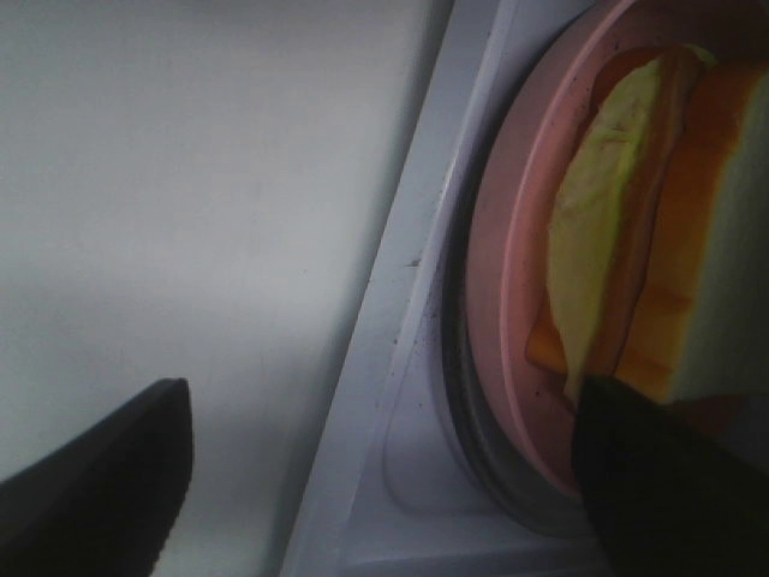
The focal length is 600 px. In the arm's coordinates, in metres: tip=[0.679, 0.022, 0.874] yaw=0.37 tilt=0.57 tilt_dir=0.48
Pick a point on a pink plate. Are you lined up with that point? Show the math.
Pink plate: at (530, 156)
Going straight down, the gripper lands at: (198, 268)
Error right in the image ≈ 0.078 m
Error up in the image ≈ 0.044 m
Image right, in the arm's axes = (cos(yaw), sin(yaw)) = (cos(0.37), sin(0.37)) = (0.932, 0.362)
Image up, in the arm's axes = (-sin(yaw), cos(yaw)) = (-0.362, 0.932)
Move = error right × image right + error up × image up = 0.078 × (0.932, 0.362) + 0.044 × (-0.362, 0.932) = (0.057, 0.069) m
Target = tip + move = (0.679, 0.022) + (0.057, 0.069) = (0.736, 0.091) m
Distance to move = √(0.057² + 0.069²) = 0.089 m
Lined up (within 0.02 m)? 0.089 ≥ 0.02, so no
